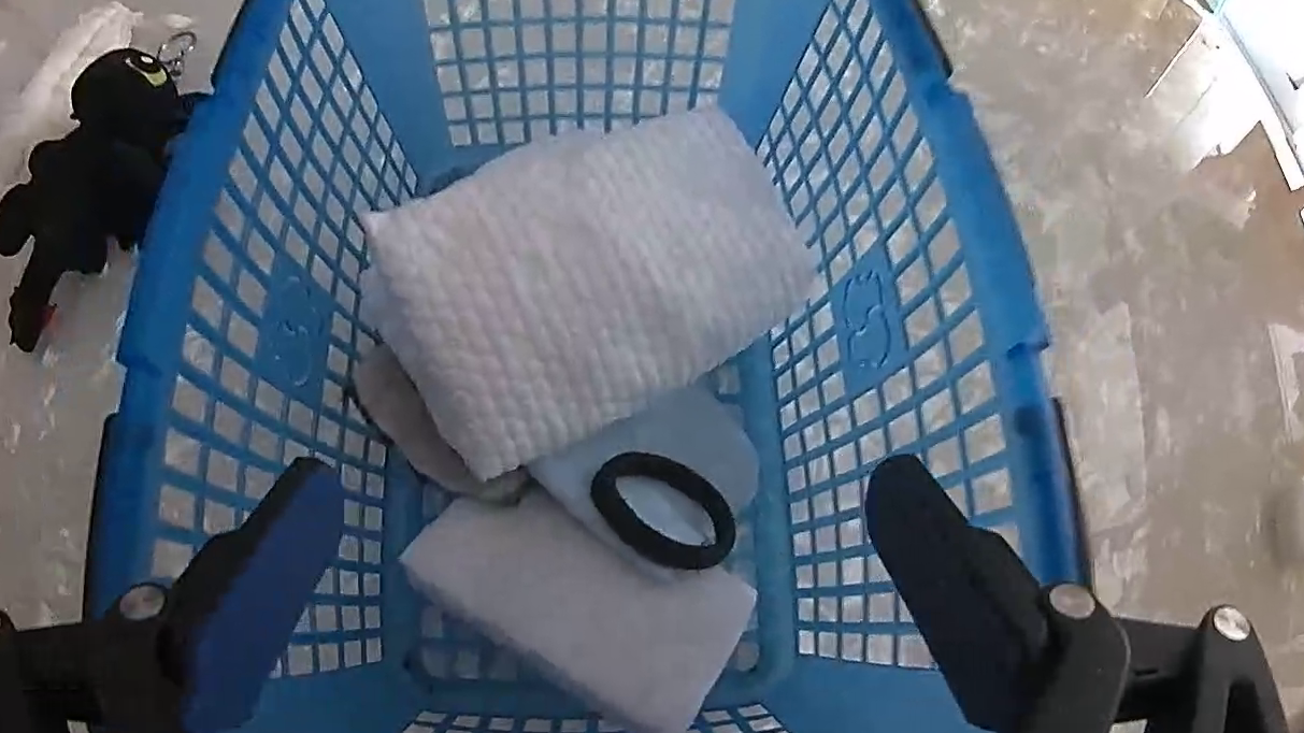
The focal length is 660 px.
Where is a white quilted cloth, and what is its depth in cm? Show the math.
Position in the image: (569, 284)
Endpoints: (401, 360), (777, 189)
Apparent size = √((777 − 401)² + (360 − 189)²) = 413 px
Physical size ≈ 13.1 cm
Distance from the camera = focal length × physical size ÷ apparent size = 660 × 13.1 ÷ 413 = 20.9 cm
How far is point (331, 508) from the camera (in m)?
0.105
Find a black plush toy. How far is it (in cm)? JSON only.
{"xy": [91, 187], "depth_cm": 25.0}
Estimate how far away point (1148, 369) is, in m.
0.252
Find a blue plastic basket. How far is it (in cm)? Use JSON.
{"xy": [431, 22], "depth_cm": 23.0}
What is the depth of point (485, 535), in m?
0.195
